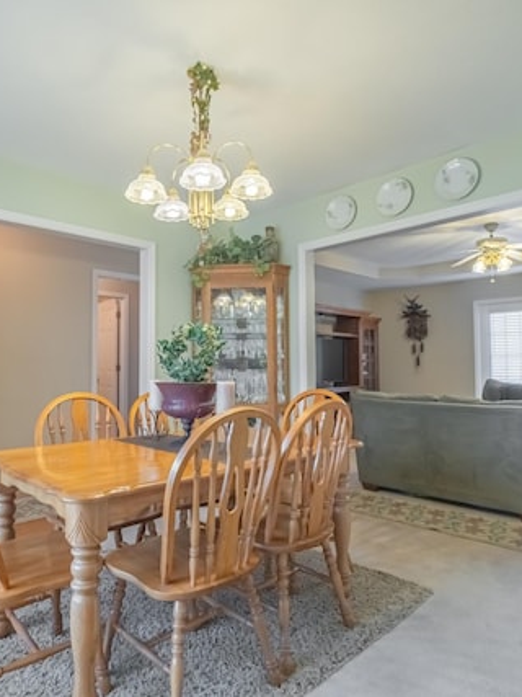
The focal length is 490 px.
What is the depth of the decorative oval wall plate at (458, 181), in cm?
300.2
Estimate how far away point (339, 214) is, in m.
3.609
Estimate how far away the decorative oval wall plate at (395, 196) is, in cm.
328.9
